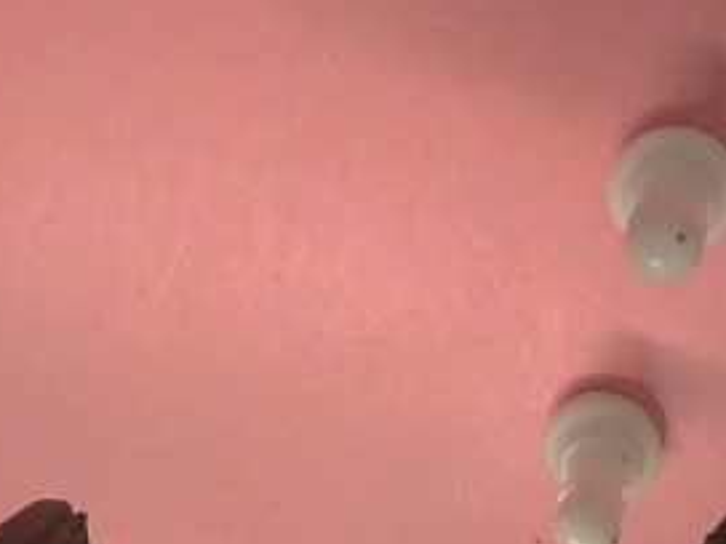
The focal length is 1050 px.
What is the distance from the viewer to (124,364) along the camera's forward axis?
17.2 centimetres

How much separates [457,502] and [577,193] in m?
0.054

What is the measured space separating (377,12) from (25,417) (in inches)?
3.88

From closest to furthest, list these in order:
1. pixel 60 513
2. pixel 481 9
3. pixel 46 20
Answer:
1. pixel 60 513
2. pixel 481 9
3. pixel 46 20

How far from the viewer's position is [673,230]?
10.9 cm

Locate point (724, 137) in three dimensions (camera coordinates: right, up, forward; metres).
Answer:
(0.044, 0.016, 0.125)

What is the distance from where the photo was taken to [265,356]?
16.2 cm

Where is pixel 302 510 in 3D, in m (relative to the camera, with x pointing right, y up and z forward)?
(-0.010, -0.038, 0.172)

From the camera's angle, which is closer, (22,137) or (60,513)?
(60,513)

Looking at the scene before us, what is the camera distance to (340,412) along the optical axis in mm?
161

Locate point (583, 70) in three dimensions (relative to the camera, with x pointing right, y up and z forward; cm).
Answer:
(2.7, 2.5, 12.7)

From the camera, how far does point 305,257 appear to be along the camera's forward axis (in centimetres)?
15.2

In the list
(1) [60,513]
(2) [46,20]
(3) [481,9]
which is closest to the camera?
(1) [60,513]

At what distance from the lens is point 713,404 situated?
14.0 cm

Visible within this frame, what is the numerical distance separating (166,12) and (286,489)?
0.078 m

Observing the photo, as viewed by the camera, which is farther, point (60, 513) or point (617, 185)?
point (617, 185)

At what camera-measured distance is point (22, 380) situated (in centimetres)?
18.1

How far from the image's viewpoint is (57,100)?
154mm

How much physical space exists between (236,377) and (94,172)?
38 millimetres

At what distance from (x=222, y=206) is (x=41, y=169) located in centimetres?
3.1

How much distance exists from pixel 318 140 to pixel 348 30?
0.016 meters

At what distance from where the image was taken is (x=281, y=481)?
6.73 inches
